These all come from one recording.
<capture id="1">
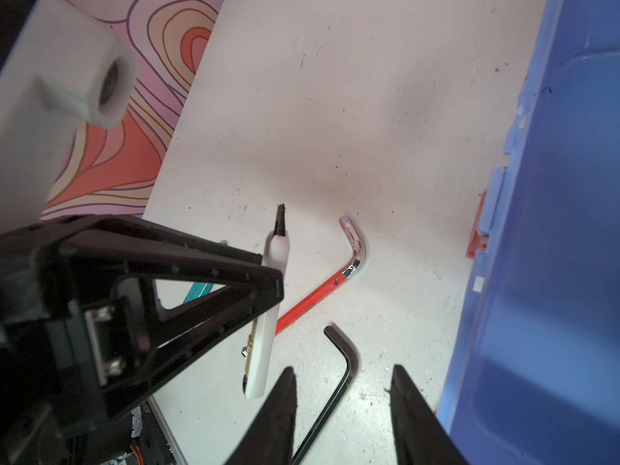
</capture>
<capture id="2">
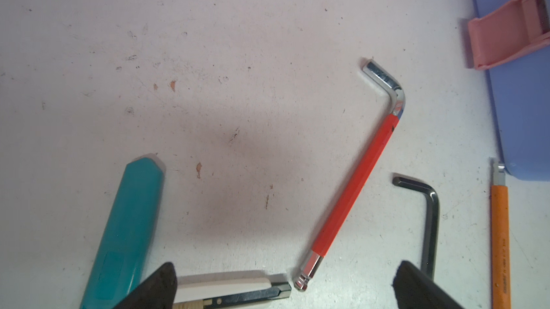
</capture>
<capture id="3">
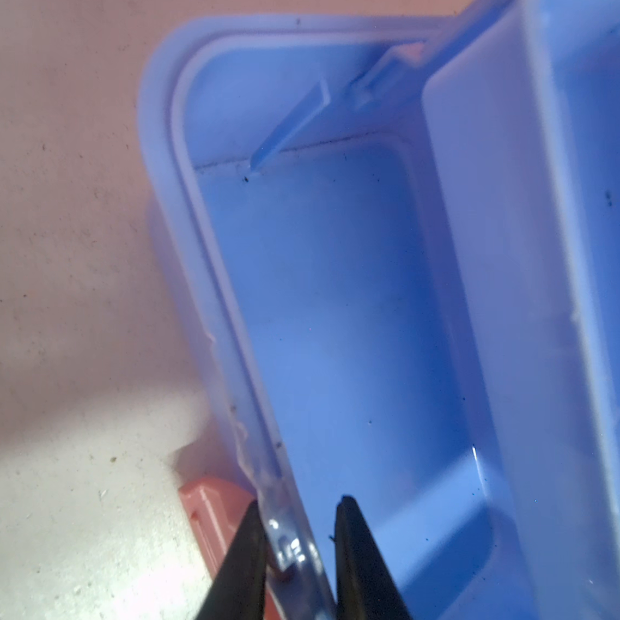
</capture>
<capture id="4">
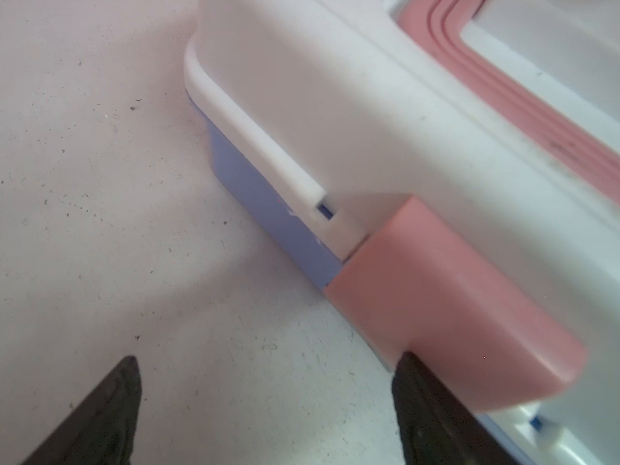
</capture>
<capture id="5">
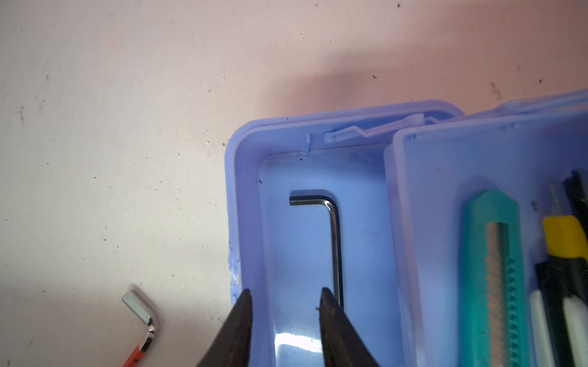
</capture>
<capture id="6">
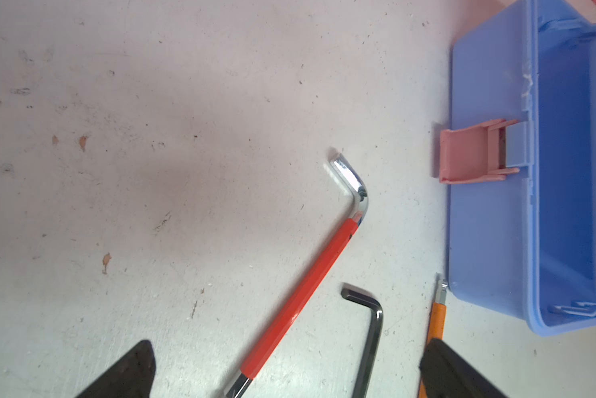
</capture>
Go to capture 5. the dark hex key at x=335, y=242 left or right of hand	right
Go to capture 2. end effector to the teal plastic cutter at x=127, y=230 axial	4.5 cm
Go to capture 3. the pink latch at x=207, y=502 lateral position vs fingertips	left 3.1 cm
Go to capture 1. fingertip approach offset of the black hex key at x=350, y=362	9.0 cm
